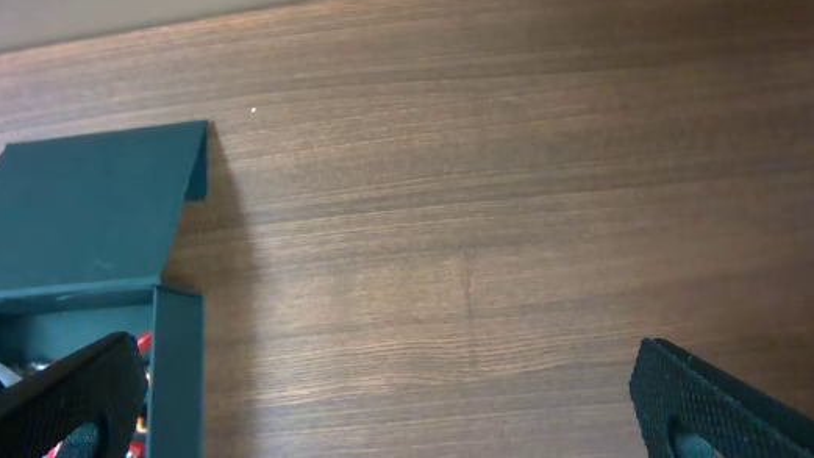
- Tell me how much farther the gripper must advance to line up with the lid seen at <61, 230>.
- 27.6 centimeters.
- What's the straight-line gap from fingertip to the box seen at <38, 279>?
- 38.4 centimeters.
- how far sideways is the lid seen at <61, 230> from the tool tip
- Left by 26.5 centimeters.
